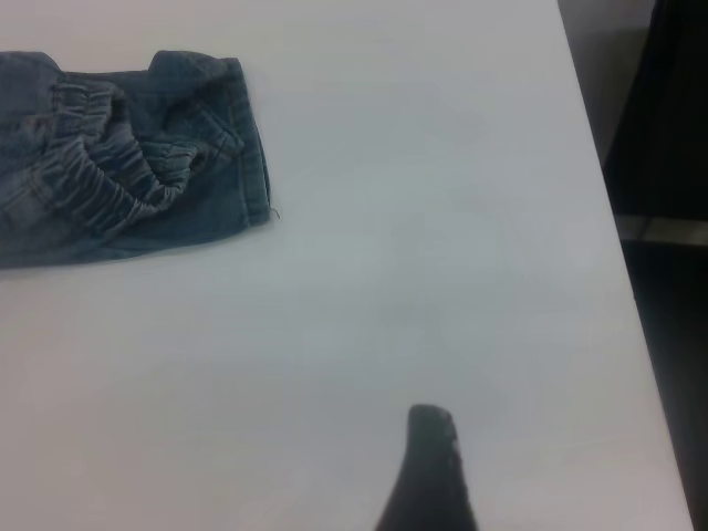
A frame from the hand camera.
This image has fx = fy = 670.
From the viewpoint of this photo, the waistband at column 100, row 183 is 44.0 centimeters away.
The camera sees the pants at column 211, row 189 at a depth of 50.4 centimeters.
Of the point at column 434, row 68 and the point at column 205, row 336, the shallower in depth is the point at column 205, row 336.
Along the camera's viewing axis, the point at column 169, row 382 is 43.7 centimeters out.
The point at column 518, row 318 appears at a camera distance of 45.7 centimeters.
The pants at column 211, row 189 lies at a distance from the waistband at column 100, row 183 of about 8.7 centimeters.
